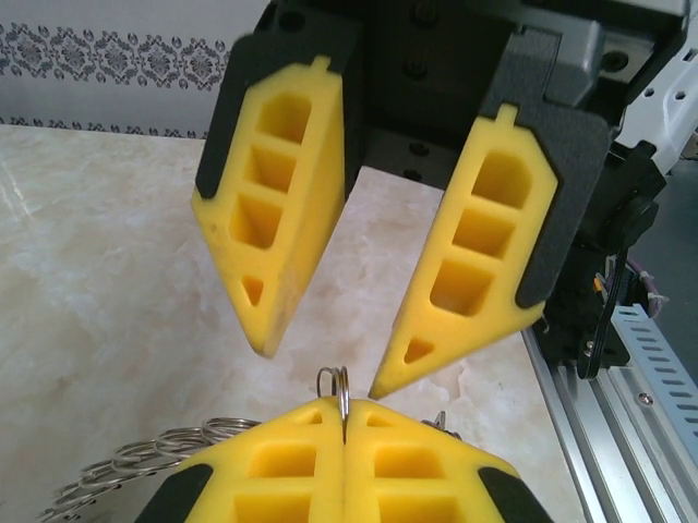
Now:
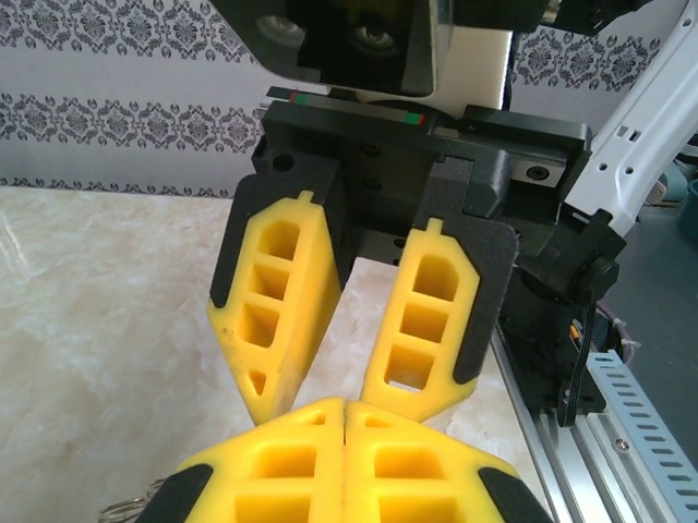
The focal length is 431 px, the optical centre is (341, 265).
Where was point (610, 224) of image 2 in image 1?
[653, 158]
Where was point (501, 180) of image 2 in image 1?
moved
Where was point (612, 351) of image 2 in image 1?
[637, 305]
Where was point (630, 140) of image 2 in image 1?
[685, 60]
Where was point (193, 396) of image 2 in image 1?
[192, 336]
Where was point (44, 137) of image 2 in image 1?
[39, 73]
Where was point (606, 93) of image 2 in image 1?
hidden
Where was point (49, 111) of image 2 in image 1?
[43, 43]
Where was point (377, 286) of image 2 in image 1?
[390, 232]
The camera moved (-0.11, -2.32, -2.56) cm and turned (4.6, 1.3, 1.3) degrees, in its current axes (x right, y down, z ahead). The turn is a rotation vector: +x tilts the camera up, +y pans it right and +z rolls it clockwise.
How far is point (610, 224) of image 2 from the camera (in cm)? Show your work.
Match in image 1: (653, 158)
Lens distortion: small
Corrected for the turn = (653, 158) rotated by (-4.6, -1.3, -1.3) degrees = (631, 189)
Shift in y = 189 - 224 = -35 px
Pixels from centre = 189 - 265 = -76 px
Depth = (focal length × move down - pixels from centre × move ahead) / shift = (431 × (-2.32) - (-76) × (-2.56)) / (-35) = (-999.92 - 194.56) / (-35) = -1194.48 / (-35) = 34.1 cm
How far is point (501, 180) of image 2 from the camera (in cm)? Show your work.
Match in image 1: it moved, so can't triangulate
Depth ≈ 10.8 cm
